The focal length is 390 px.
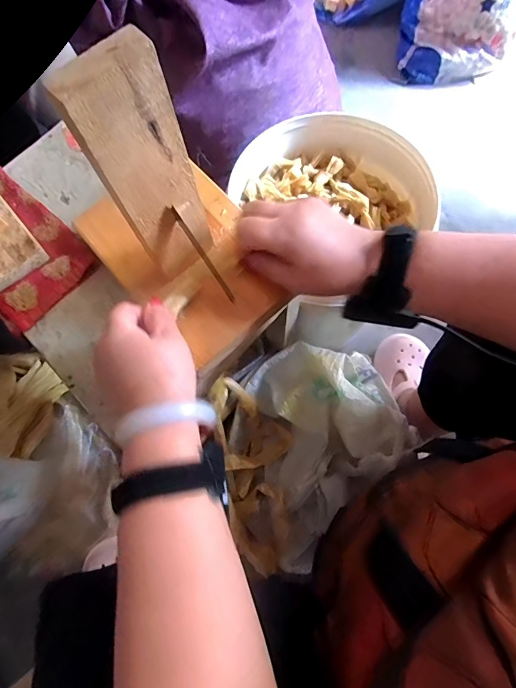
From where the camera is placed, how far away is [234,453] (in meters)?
0.632

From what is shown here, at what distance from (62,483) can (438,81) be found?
4.251ft

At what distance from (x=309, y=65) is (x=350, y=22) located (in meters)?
0.573

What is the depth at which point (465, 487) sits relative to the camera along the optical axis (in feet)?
0.912

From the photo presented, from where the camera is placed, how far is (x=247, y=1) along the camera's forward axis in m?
0.638

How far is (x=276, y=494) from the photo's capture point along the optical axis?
0.586 meters

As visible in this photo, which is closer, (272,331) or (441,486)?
(441,486)

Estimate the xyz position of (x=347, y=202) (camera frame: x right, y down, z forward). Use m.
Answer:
(0.136, -0.214, 0.591)

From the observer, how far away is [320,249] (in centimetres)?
31.0

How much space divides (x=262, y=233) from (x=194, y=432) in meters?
0.162

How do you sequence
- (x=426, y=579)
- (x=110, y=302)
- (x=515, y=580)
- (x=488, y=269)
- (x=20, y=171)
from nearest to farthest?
(x=515, y=580) → (x=426, y=579) → (x=488, y=269) → (x=110, y=302) → (x=20, y=171)

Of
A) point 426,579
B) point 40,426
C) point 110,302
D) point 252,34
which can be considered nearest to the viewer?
point 426,579

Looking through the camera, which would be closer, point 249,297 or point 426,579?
point 426,579

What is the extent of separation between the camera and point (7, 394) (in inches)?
27.20

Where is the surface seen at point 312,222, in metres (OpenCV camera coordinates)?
(0.043, -0.096, 0.309)

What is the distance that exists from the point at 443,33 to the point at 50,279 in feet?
3.760

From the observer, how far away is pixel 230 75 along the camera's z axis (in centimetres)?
62.3

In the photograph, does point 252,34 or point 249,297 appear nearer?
point 249,297

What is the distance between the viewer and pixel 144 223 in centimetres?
29.2

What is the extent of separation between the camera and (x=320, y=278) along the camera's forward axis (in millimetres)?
316

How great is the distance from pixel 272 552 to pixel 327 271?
50.6cm

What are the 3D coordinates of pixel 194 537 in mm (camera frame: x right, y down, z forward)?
(-38, 116, 234)

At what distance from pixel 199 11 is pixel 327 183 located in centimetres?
29.5
